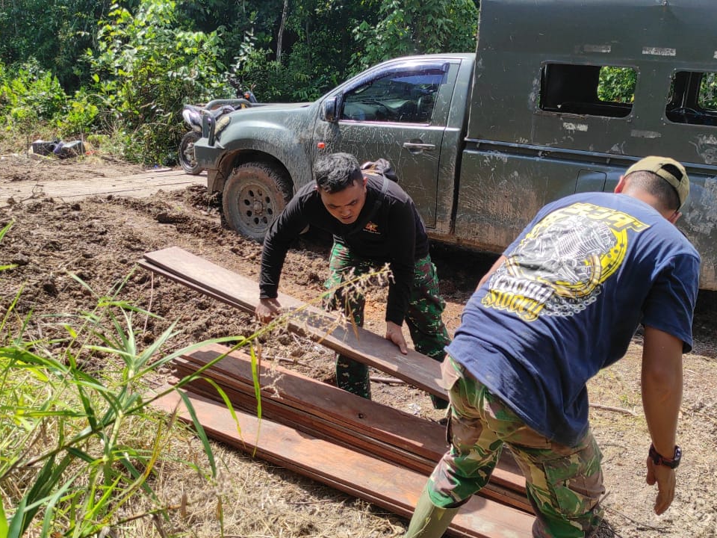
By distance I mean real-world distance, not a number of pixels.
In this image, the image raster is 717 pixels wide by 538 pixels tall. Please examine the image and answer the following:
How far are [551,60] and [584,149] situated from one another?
747mm

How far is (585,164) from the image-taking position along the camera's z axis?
195 inches

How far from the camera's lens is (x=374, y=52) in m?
12.1

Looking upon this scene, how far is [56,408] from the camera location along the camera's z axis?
105 inches

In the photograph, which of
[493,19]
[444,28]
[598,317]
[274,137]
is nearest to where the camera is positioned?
[598,317]

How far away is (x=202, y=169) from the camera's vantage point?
22.5 ft

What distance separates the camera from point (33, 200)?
6784 mm

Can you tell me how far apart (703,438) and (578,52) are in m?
2.96

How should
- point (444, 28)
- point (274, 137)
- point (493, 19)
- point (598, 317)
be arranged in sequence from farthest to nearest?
point (444, 28), point (274, 137), point (493, 19), point (598, 317)

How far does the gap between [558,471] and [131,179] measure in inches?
340

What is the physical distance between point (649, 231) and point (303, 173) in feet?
14.6

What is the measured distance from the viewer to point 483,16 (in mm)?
5060

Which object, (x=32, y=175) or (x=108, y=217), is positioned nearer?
(x=108, y=217)

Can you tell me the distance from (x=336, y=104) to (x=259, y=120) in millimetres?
957

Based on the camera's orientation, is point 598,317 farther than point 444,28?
No

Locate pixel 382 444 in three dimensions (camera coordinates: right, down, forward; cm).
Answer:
(12, 86, 306)

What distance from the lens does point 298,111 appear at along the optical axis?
20.2 ft

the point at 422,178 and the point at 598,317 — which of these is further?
the point at 422,178

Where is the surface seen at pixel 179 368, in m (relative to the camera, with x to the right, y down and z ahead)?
(-1.00, 0.55, 3.54)

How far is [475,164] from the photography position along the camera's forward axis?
531 centimetres

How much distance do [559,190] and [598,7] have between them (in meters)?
1.40

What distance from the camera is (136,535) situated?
93.3 inches

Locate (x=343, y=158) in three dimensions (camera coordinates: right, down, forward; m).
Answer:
(-0.07, -0.53, 2.99)
